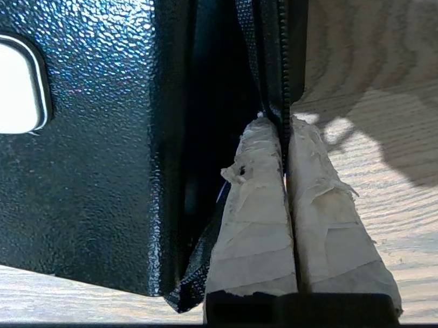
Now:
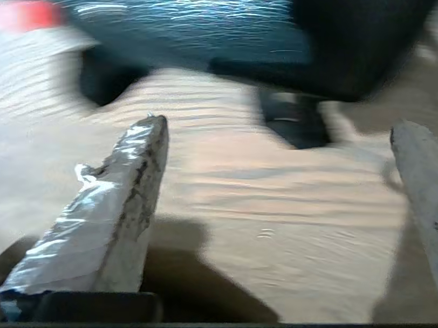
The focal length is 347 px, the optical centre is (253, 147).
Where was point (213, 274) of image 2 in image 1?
out of view
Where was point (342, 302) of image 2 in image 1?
out of view
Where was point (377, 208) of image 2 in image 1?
out of view
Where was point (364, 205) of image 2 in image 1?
[435, 290]
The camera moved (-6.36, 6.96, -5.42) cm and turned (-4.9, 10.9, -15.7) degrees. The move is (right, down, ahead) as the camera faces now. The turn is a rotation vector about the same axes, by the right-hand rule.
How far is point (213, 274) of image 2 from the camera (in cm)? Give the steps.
Match in image 1: out of view, so can't triangulate
Depth ≈ 51.3 cm
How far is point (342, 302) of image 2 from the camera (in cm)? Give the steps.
Match in image 1: out of view, so can't triangulate
Depth ≈ 52.1 cm
